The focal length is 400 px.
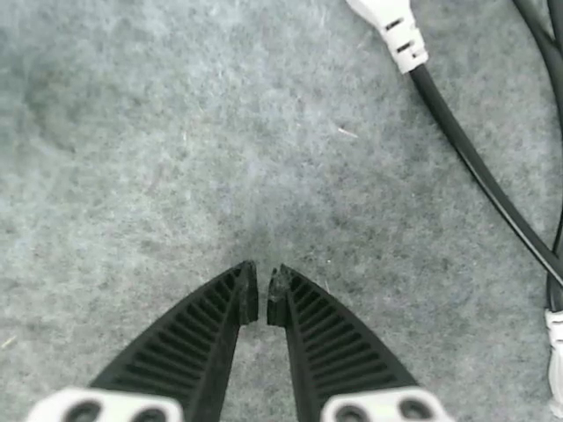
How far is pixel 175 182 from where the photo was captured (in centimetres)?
12.2

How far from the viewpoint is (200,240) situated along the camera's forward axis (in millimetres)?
125

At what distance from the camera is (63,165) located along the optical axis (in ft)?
0.385

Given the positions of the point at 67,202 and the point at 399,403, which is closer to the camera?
the point at 399,403

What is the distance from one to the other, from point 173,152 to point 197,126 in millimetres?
11

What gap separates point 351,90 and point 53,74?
88 mm

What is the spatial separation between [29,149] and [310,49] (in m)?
0.088

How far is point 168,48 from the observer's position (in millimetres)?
118

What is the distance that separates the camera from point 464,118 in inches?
5.22

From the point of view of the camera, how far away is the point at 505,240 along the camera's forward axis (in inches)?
5.49

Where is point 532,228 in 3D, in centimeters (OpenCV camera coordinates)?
(8.9, 0.7, 14.0)

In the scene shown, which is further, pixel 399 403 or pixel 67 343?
pixel 67 343

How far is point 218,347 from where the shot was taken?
9.1cm

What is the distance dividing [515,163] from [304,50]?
0.081 metres

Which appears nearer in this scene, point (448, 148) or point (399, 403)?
point (399, 403)

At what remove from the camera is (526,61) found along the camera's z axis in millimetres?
133

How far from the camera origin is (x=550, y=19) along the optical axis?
13.2cm

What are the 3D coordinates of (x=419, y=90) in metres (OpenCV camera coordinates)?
(0.046, -0.037, 0.129)

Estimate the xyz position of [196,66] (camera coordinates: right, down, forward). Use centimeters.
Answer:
(-2.4, -4.2, 11.9)

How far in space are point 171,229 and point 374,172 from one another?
2.65 inches

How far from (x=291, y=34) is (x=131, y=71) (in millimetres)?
49
